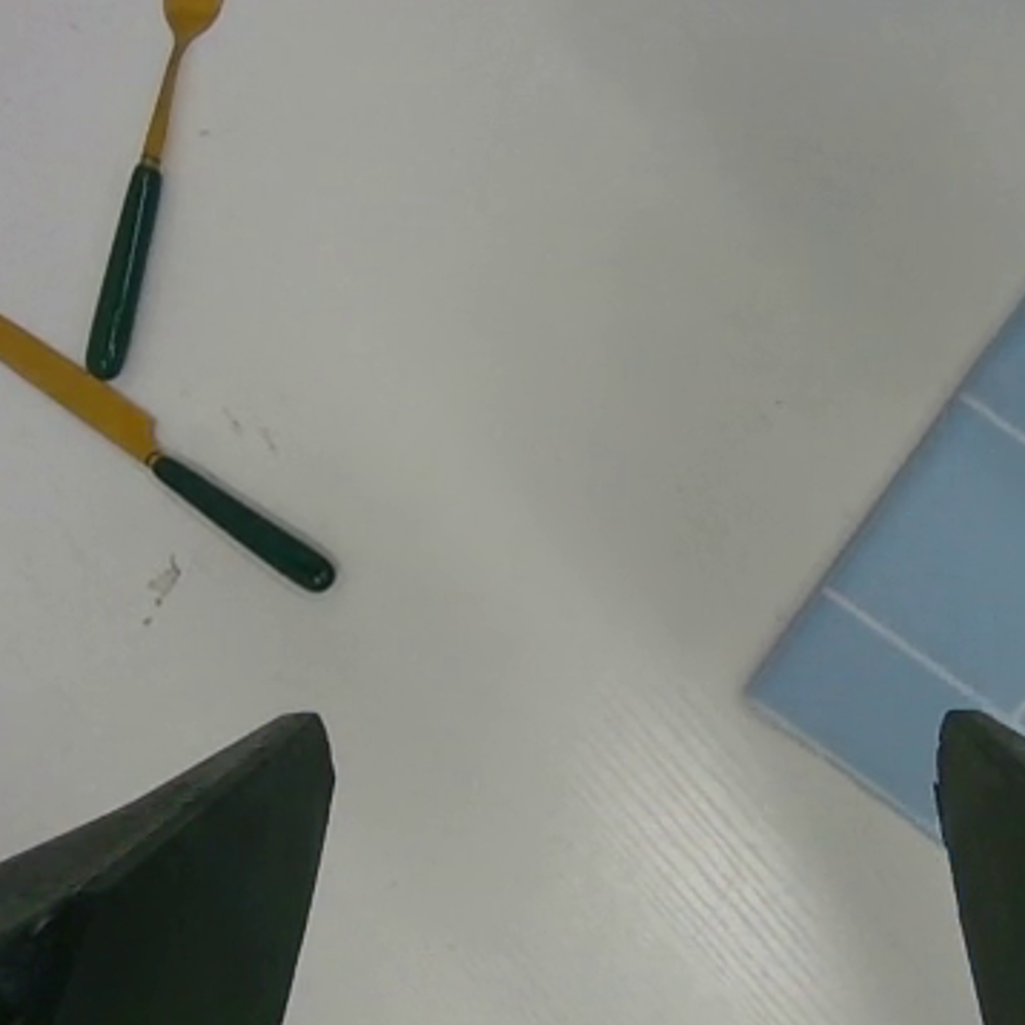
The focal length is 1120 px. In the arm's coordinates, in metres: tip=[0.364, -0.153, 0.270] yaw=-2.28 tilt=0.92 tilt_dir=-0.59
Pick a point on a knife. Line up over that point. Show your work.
Knife: pixel (1, 336)
Spot straight below the gripper: (740, 664)
Gap right in the picture ≈ -0.287 m
Gap up in the picture ≈ 0.128 m
Picture right, in the arm's axes = (cos(yaw), sin(yaw)) = (cos(-2.28), sin(-2.28)) = (-0.651, -0.759)
Picture up, in the arm's axes = (-sin(yaw), cos(yaw)) = (0.759, -0.651)
Move = gap right · picture right + gap up · picture up = -0.287 · (-0.651, -0.759) + 0.128 · (0.759, -0.651) = (0.284, 0.135) m
New position = tip + move = (0.364, -0.153) + (0.284, 0.135) = (0.648, -0.018) m
Distance to move = √(0.284² + 0.135²) = 0.314 m
Already lined up (within 0.02 m)? 0.314 ≥ 0.02, so no
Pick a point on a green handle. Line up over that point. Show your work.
Green handle: pixel (121, 287)
Spot straight below the gripper: (740, 664)
Gap right in the picture ≈ -0.232 m
Gap up in the picture ≈ 0.142 m
Picture right, in the arm's axes = (cos(yaw), sin(yaw)) = (cos(-2.28), sin(-2.28)) = (-0.651, -0.759)
Picture up, in the arm's axes = (-sin(yaw), cos(yaw)) = (0.759, -0.651)
Move = gap right · picture right + gap up · picture up = -0.232 · (-0.651, -0.759) + 0.142 · (0.759, -0.651) = (0.259, 0.084) m
New position = tip + move = (0.364, -0.153) + (0.259, 0.084) = (0.623, -0.069) m
Distance to move = √(0.259² + 0.084²) = 0.272 m
Already lined up (within 0.02 m)? 0.272 ≥ 0.02, so no
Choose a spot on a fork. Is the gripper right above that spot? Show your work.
Fork: pixel (184, 12)
Spot straight below the gripper: (740, 664)
Gap right in the picture ≈ -0.210 m
Gap up in the picture ≈ 0.249 m
Picture right, in the arm's axes = (cos(yaw), sin(yaw)) = (cos(-2.28), sin(-2.28)) = (-0.651, -0.759)
Picture up, in the arm's axes = (-sin(yaw), cos(yaw)) = (0.759, -0.651)
Move = gap right · picture right + gap up · picture up = -0.210 · (-0.651, -0.759) + 0.249 · (0.759, -0.651) = (0.326, -0.003) m
New position = tip + move = (0.364, -0.153) + (0.326, -0.003) = (0.690, -0.156) m
Distance to move = √(0.326² + (-0.003)²) = 0.326 m
Lined up (within 0.02 m)? 0.326 ≥ 0.02, so no
